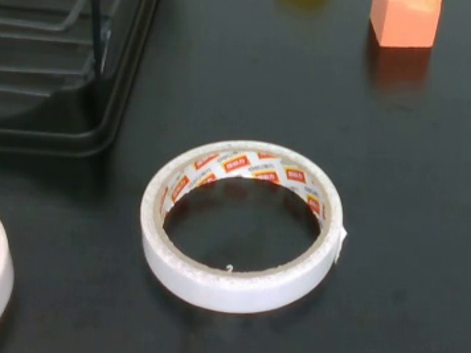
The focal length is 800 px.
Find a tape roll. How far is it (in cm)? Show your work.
Position in the image: (207, 287)
Edge pixels: (144, 238), (342, 214)
Apparent size = √((342 − 144)² + (238 − 214)²) = 199 px
Physical size ≈ 9.4 cm
Depth = focal length × physical size / apparent size = 800 × 9.4 / 199 = 37.8 cm
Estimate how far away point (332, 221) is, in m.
0.392
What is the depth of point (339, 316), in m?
0.378
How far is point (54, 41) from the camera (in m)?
0.467
